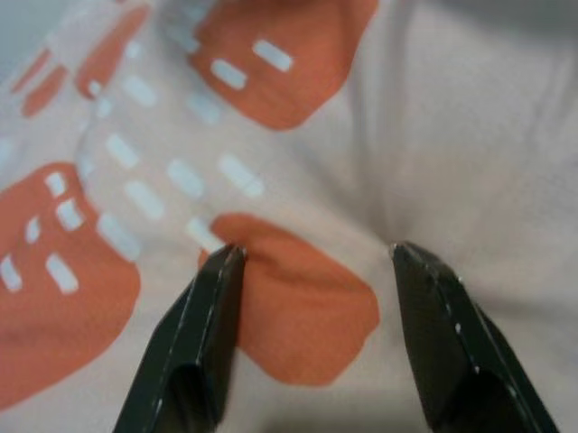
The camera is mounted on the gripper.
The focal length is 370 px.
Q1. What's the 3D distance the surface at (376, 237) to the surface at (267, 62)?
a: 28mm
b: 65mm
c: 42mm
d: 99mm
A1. b

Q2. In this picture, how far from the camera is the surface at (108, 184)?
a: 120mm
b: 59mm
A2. a

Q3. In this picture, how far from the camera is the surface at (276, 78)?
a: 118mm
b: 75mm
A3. a

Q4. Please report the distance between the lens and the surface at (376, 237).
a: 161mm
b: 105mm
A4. b

